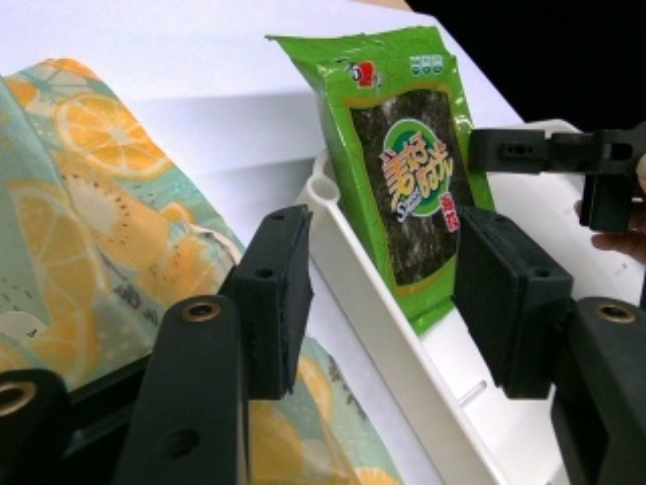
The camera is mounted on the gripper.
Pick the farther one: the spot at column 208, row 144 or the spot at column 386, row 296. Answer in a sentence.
Comparing the spot at column 386, row 296 and the spot at column 208, row 144, the more distant object is the spot at column 208, row 144.
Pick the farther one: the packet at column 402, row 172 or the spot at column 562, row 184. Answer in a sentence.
Comparing the spot at column 562, row 184 and the packet at column 402, row 172, the more distant object is the spot at column 562, row 184.
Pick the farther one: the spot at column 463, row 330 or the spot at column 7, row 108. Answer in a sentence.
Comparing the spot at column 7, row 108 and the spot at column 463, row 330, the more distant object is the spot at column 463, row 330.
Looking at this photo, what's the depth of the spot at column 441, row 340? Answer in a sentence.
From the lens, the spot at column 441, row 340 is about 228 millimetres away.
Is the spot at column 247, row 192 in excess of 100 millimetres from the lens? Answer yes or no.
yes
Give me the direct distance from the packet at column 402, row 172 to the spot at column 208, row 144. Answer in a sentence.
Measured in 3D, the distance from the packet at column 402, row 172 to the spot at column 208, row 144 is 102 millimetres.
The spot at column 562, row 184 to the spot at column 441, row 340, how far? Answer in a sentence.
The real-world distance between the spot at column 562, row 184 and the spot at column 441, row 340 is approximately 252 millimetres.
